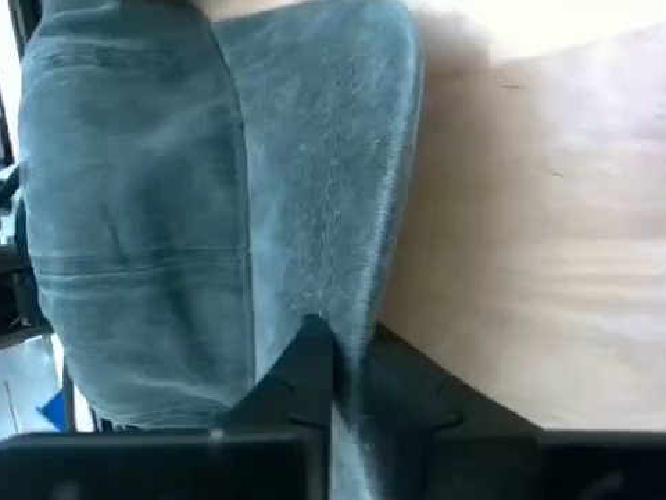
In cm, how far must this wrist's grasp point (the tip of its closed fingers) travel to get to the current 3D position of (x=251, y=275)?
5.6

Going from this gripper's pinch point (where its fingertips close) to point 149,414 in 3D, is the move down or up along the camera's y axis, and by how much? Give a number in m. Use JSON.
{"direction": "down", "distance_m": 0.041}

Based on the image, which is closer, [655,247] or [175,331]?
[655,247]

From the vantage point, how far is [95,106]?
148 millimetres

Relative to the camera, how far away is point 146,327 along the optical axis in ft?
0.509

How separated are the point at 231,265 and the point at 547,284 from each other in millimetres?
99

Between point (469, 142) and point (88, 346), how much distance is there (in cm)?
14.3

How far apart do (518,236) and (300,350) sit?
0.225 ft

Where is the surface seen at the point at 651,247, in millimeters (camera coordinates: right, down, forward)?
(71, 0, 105)

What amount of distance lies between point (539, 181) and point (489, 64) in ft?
0.105

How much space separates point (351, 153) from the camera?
11.6cm

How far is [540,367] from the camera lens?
12.3 cm

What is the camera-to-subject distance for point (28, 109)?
0.146 metres

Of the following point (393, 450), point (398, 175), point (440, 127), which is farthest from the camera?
point (440, 127)

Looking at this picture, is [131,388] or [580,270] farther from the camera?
[131,388]

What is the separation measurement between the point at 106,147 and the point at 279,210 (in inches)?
2.56

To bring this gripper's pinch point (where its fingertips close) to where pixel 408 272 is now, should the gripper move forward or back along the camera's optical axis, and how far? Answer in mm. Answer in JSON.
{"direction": "forward", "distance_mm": 31}

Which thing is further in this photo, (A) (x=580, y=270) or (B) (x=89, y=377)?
(B) (x=89, y=377)

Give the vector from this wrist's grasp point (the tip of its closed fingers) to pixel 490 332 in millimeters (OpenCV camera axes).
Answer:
(42, 3, 19)

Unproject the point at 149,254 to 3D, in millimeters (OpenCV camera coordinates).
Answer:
(-65, 2, 153)

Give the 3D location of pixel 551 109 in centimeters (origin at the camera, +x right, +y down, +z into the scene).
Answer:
(5.2, -3.4, 11.1)

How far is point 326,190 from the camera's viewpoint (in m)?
0.123

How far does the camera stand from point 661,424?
0.361ft

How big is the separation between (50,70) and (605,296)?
180 millimetres

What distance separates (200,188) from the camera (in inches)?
6.08

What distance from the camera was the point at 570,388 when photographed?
4.73 inches

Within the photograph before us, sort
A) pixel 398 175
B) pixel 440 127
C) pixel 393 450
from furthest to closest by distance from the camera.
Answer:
1. pixel 440 127
2. pixel 398 175
3. pixel 393 450
